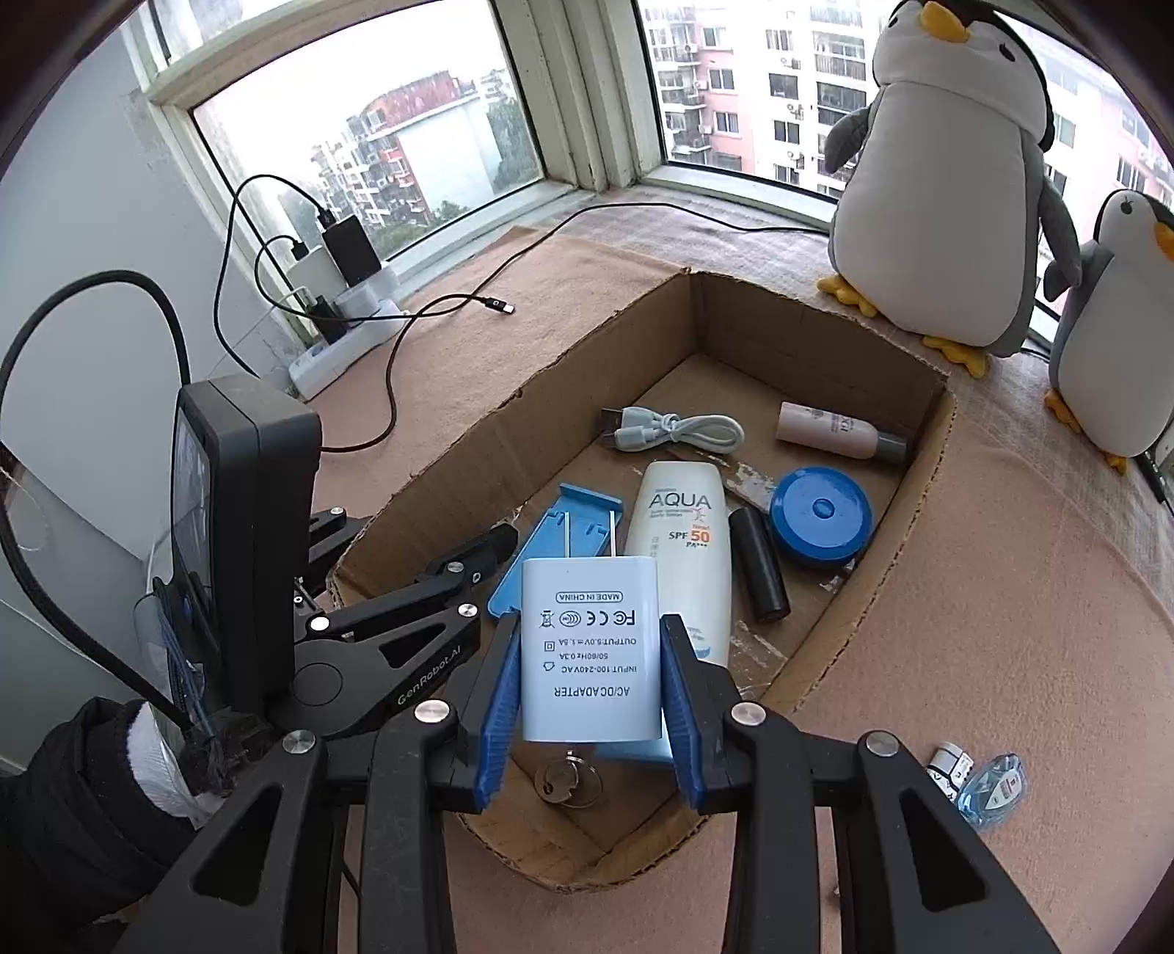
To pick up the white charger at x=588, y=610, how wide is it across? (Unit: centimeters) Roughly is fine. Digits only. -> 3
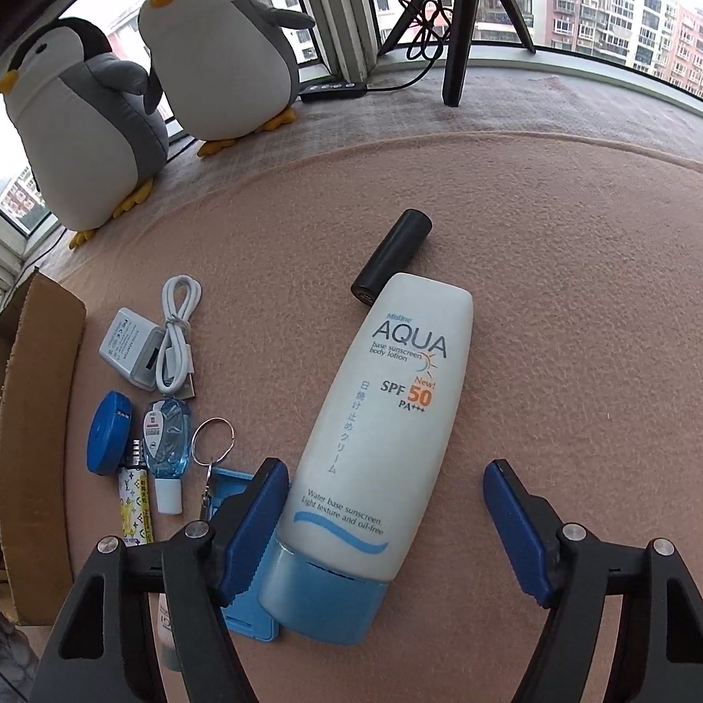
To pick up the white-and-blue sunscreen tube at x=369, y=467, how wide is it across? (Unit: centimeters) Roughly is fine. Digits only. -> 4
